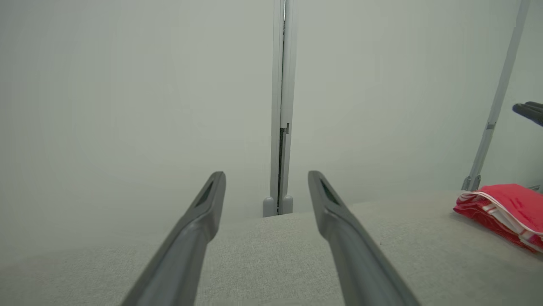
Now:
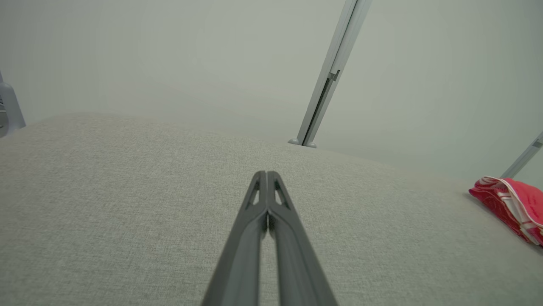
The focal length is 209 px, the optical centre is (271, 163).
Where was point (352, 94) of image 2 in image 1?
[308, 139]
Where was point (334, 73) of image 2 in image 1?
[284, 127]
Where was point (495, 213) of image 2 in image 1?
[488, 227]
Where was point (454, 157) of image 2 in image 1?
[424, 163]
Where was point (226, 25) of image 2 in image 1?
[165, 115]
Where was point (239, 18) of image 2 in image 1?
[176, 106]
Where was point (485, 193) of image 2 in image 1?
[470, 209]
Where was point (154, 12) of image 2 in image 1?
[87, 123]
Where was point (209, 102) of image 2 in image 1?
[168, 191]
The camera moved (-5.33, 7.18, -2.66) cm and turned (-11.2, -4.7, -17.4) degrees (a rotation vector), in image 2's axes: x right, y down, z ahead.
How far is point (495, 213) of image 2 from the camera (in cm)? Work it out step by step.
In image 1: (488, 227)
Lens distortion: too large to triangulate
Estimated depth ≈ 39.7 cm
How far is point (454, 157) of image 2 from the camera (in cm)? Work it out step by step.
In image 1: (424, 163)
Lens distortion: too large to triangulate
Estimated depth ≈ 87.6 cm
